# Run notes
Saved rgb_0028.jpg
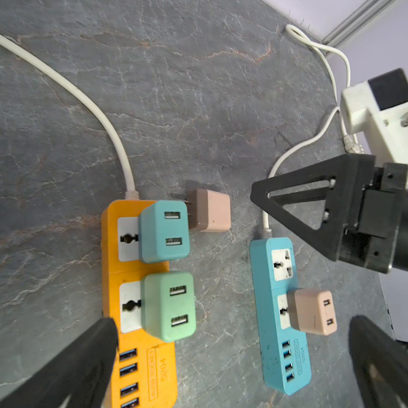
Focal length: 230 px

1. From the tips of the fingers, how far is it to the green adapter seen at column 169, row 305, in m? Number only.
0.076
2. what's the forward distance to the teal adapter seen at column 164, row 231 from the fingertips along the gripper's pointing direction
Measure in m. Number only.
0.079
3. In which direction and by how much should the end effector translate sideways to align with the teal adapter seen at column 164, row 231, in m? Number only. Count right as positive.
-0.043
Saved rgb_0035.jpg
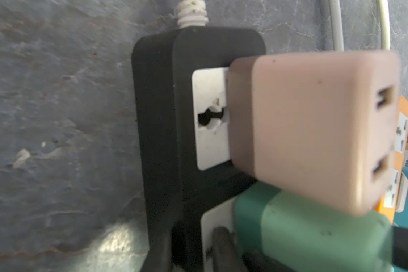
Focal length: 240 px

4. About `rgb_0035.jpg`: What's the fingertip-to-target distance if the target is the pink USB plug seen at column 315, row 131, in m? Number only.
0.063
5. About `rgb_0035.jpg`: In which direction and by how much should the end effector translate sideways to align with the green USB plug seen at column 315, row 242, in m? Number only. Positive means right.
0.040
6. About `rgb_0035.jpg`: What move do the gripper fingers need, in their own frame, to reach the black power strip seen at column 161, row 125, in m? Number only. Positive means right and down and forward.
(-0.008, -0.041, 0.016)
